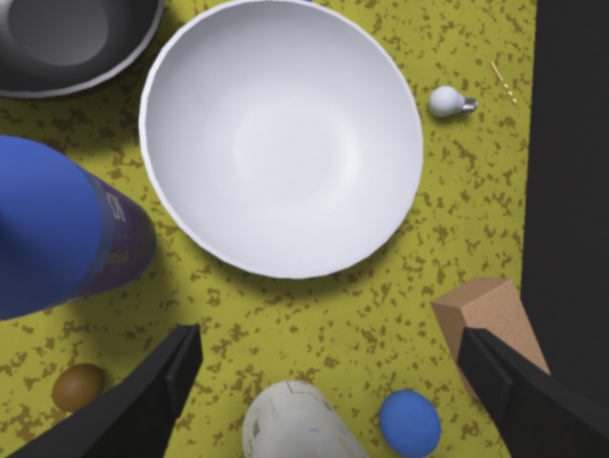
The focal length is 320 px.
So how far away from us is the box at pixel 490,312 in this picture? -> about 24.2 cm
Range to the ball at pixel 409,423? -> about 21.7 cm
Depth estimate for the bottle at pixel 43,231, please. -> about 10.0 cm
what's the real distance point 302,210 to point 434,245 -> about 12.2 cm
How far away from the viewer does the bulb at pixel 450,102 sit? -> about 26.7 cm
